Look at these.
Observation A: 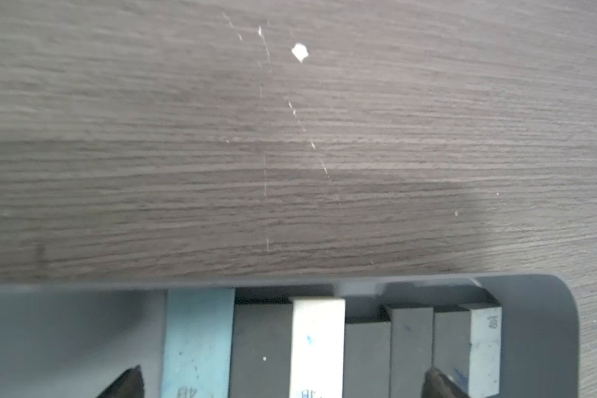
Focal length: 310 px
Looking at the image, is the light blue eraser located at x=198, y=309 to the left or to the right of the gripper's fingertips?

left

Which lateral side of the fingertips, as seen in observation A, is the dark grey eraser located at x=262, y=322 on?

left

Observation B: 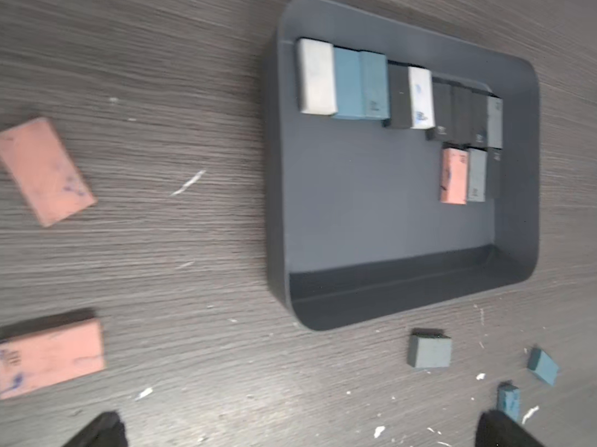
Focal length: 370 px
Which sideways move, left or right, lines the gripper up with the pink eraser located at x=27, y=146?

left

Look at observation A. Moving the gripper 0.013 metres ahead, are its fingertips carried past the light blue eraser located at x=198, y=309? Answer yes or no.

no

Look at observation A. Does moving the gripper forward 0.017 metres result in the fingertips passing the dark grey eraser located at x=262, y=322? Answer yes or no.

no

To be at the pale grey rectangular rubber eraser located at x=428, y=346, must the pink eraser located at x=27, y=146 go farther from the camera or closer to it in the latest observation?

farther

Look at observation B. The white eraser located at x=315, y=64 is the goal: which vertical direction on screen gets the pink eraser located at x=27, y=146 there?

up

